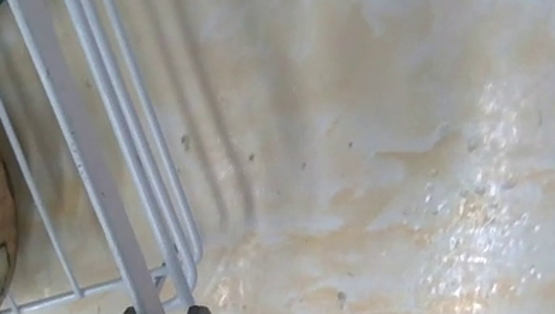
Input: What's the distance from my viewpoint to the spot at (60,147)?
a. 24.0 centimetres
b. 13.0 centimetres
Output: a.
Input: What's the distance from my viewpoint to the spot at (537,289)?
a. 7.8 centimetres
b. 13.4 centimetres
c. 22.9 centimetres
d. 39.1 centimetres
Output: c.
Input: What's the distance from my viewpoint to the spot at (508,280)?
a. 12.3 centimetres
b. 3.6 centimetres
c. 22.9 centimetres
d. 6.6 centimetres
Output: c.
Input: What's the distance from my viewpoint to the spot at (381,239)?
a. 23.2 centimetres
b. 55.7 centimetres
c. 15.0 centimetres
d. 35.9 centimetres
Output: a.
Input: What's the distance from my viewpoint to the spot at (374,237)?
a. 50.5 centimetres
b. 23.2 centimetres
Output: b.
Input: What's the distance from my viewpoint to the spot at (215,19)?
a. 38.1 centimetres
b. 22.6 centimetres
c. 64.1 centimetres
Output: b.
